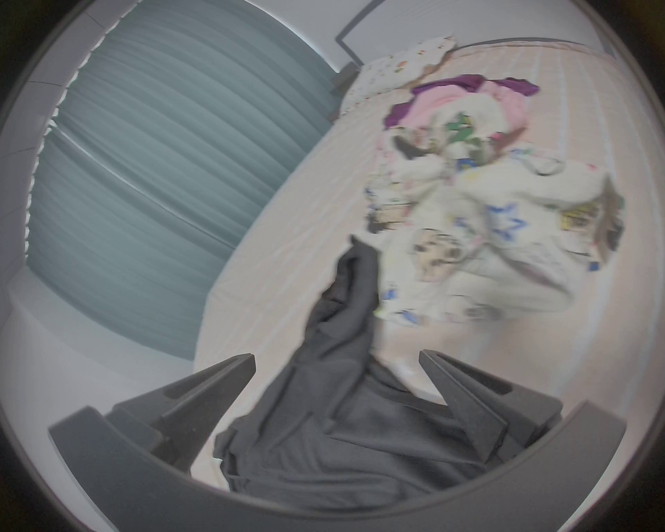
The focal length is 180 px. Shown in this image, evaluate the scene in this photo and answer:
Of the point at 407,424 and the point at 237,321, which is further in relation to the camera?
the point at 237,321

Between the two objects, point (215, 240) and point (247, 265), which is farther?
point (215, 240)

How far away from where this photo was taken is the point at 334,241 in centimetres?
32.7

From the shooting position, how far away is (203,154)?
995mm

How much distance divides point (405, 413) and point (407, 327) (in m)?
0.080

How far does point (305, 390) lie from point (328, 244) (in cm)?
24.4

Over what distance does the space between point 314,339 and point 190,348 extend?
92.68 inches

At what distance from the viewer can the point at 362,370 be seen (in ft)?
0.504

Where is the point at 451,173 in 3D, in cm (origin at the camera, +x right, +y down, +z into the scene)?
(9.3, -7.3, 11.4)

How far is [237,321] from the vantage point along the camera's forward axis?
0.481 meters

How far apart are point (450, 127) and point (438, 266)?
0.475 ft

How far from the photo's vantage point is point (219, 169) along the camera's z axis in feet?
3.606

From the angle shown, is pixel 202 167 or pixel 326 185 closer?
pixel 326 185

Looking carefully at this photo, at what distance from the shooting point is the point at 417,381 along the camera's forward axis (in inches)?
5.28

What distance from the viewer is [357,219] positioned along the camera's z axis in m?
0.309

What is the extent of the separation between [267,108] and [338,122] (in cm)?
60.0

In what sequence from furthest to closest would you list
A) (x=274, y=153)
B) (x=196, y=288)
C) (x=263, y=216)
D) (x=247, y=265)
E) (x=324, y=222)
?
(x=196, y=288) → (x=274, y=153) → (x=263, y=216) → (x=247, y=265) → (x=324, y=222)

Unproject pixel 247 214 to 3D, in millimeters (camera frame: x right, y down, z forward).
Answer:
(-685, -424, 1346)

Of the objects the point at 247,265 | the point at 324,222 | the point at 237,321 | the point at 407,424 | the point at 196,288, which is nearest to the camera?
the point at 407,424

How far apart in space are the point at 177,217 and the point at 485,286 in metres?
1.695

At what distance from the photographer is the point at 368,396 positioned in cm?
14.9

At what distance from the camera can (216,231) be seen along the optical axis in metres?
1.294

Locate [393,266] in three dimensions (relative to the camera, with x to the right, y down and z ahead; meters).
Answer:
(0.055, 0.000, 0.155)
